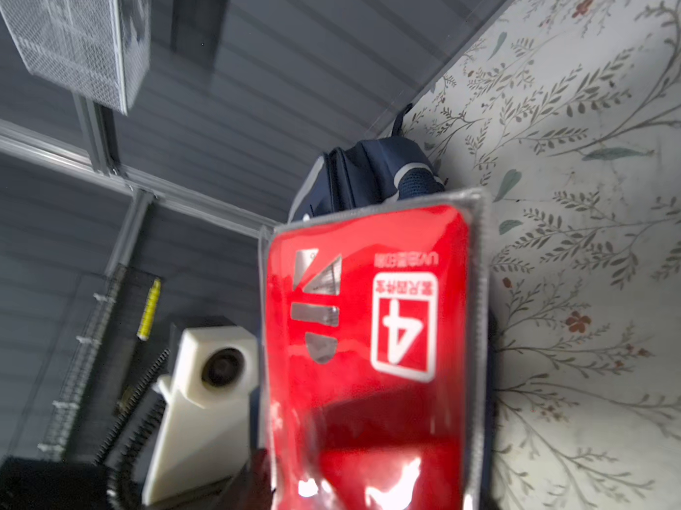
Question: What's the straight-line gap from fingertip to the red packet?
Answer: 0.05 m

